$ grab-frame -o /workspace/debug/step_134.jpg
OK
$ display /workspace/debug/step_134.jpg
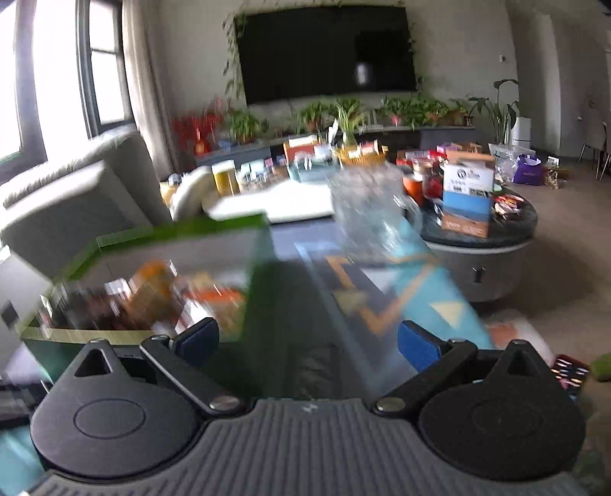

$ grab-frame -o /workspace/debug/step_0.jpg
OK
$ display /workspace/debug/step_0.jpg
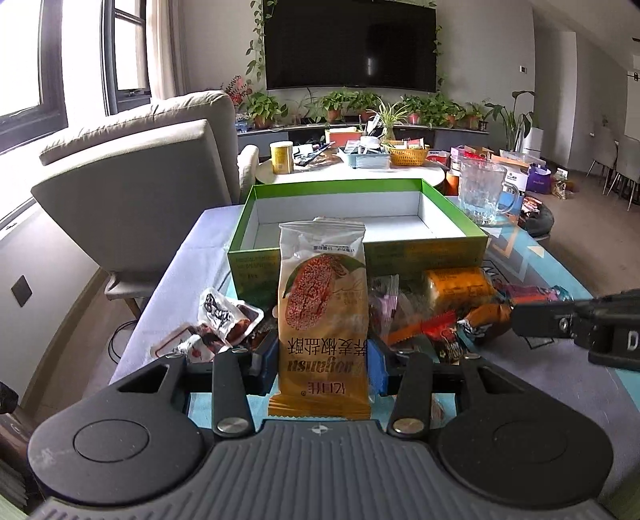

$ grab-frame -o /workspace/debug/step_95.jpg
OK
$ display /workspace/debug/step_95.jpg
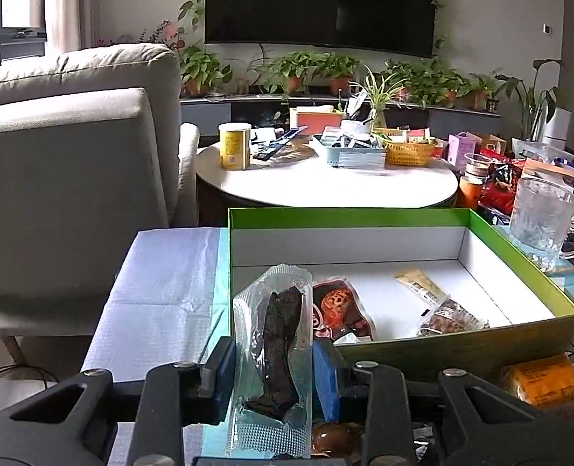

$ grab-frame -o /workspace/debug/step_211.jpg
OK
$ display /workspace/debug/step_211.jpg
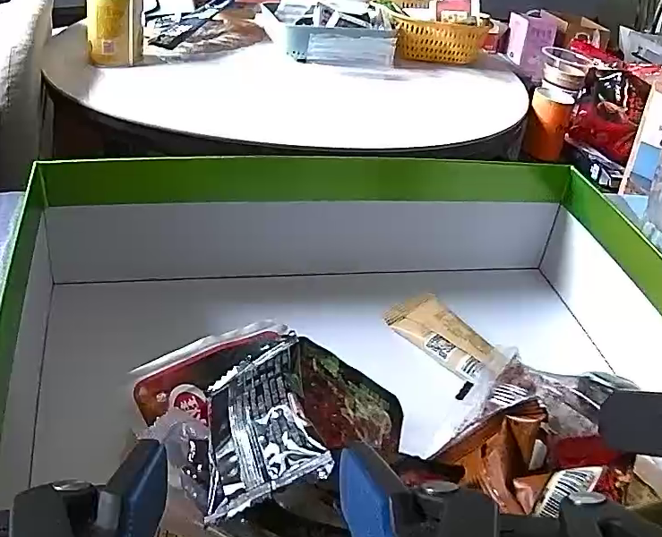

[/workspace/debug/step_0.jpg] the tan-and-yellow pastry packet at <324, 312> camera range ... 0.15m
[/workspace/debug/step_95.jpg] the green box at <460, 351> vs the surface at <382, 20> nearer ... The green box at <460, 351>
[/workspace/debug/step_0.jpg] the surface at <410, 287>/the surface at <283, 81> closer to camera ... The surface at <410, 287>
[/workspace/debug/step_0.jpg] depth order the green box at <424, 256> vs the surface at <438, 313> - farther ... The green box at <424, 256>
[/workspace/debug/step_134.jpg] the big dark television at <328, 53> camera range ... 2.06m
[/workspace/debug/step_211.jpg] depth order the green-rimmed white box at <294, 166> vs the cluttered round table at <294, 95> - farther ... The cluttered round table
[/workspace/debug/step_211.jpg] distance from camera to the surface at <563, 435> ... 0.21m
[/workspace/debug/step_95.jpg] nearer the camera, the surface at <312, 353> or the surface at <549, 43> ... The surface at <312, 353>
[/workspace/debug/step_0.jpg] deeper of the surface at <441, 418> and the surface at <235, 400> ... The surface at <441, 418>
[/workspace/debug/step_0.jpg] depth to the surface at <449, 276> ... 0.29m
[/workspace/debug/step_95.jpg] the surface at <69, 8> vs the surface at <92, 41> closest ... The surface at <69, 8>
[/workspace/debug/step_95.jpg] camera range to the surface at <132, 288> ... 0.38m
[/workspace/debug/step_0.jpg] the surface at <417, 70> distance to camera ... 2.27m
